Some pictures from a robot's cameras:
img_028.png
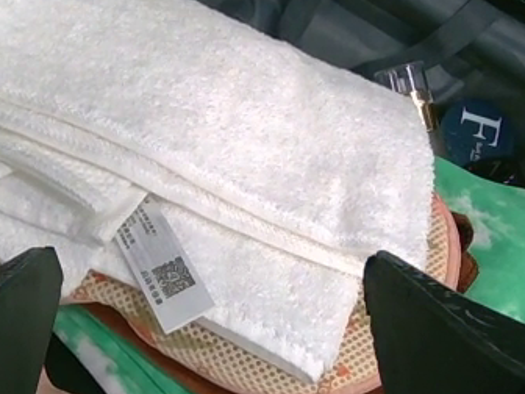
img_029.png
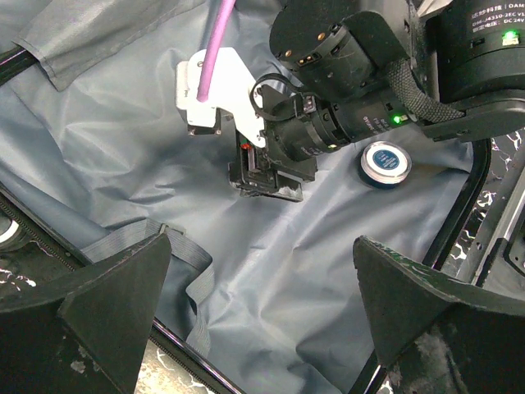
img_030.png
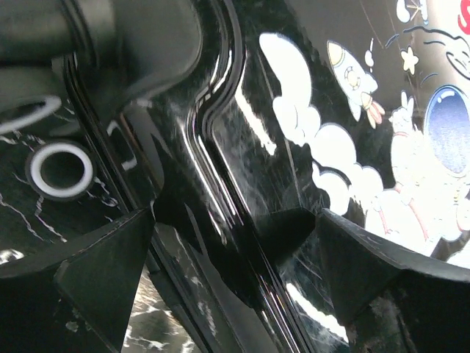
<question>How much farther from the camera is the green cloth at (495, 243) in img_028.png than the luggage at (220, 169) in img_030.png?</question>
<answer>23.1 cm</answer>
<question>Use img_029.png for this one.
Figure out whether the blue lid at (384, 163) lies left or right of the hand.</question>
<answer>right</answer>
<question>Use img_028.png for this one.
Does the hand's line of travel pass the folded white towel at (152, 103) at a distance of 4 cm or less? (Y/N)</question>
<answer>N</answer>
